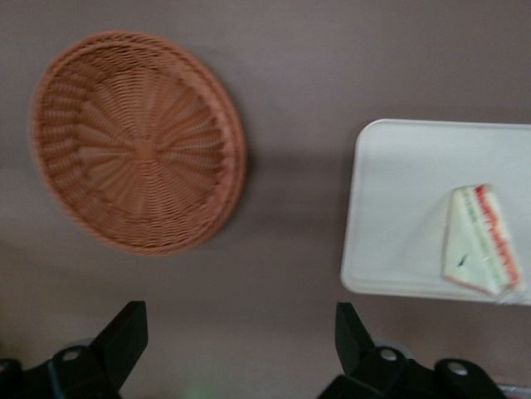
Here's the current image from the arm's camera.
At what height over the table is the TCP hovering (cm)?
31.8
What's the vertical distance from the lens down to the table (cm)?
45.5
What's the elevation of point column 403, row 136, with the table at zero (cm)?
0.0
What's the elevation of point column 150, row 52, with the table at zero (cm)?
3.7
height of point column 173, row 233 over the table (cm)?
3.3
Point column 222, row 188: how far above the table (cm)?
3.0
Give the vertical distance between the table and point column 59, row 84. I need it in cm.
4.3
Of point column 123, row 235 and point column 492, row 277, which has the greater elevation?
point column 492, row 277
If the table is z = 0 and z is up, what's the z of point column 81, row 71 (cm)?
3.2
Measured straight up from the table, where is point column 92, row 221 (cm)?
4.1
